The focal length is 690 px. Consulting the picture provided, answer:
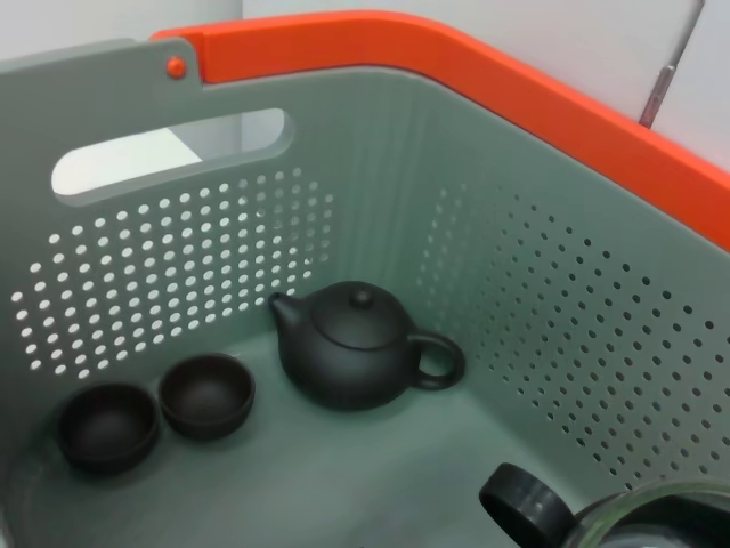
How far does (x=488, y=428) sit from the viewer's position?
392 mm

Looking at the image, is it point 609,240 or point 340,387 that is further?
point 340,387

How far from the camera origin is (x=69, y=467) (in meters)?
0.339

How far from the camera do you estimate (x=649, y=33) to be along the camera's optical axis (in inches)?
10.98

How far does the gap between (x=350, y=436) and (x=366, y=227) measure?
117mm

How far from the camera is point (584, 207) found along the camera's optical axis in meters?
0.302

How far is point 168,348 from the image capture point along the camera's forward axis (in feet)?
1.230

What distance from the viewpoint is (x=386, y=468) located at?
0.364 metres

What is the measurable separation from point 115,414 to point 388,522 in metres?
0.146

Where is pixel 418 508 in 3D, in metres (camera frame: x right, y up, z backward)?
(0.023, -0.116, -0.349)

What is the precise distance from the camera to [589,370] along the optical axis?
1.082 ft

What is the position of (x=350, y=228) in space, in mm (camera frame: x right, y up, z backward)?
(-12, 28, -395)

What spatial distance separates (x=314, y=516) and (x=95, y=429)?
0.115 metres

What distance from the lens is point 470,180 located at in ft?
1.133

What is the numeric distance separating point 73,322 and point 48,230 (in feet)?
0.177

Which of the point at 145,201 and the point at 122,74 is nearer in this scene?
the point at 122,74

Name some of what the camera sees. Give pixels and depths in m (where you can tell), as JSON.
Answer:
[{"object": "black handle", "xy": [527, 505]}, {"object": "dark teapot", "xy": [355, 360], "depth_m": 0.363}]

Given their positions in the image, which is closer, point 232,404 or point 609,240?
point 609,240
